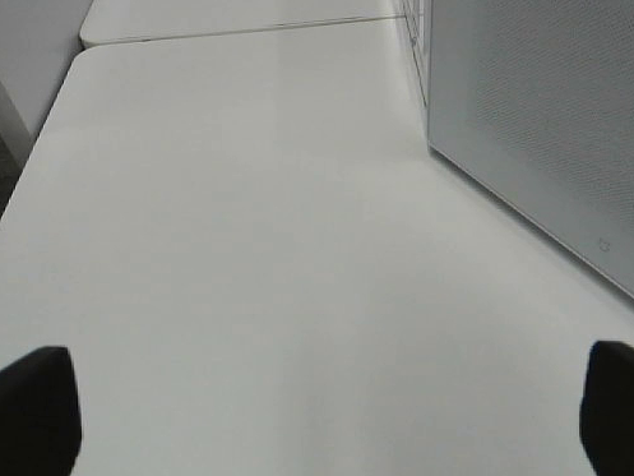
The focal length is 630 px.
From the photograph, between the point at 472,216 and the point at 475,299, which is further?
the point at 472,216

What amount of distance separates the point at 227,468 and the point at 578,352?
0.737 ft

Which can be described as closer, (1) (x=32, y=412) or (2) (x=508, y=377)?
(1) (x=32, y=412)

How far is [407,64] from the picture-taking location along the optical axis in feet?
2.040

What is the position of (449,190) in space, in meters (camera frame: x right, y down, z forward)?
(0.106, -0.038, 0.499)

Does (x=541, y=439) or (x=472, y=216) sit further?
(x=472, y=216)

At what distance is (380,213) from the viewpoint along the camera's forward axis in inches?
19.32

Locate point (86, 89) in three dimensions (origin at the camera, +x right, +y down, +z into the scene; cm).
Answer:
(-23.6, -15.2, 65.1)

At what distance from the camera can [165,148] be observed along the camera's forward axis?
1.881 ft

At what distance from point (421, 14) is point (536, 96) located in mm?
159

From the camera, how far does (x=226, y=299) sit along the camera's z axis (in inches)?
17.76

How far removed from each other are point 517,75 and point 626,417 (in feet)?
1.105

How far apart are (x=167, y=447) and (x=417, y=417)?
150mm

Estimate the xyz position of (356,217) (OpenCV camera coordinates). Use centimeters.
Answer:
(3.1, -1.6, 49.1)

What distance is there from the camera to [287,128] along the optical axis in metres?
0.574

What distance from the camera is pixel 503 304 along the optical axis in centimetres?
42.3

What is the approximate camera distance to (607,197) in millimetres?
382

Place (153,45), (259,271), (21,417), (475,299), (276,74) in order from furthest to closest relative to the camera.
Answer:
(153,45) → (276,74) → (259,271) → (475,299) → (21,417)

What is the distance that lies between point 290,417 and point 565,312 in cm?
19.2

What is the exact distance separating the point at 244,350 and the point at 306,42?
0.377m

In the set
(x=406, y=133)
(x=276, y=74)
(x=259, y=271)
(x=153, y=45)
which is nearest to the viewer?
(x=259, y=271)

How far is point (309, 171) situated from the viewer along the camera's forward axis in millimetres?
533

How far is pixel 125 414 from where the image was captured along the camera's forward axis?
400 millimetres
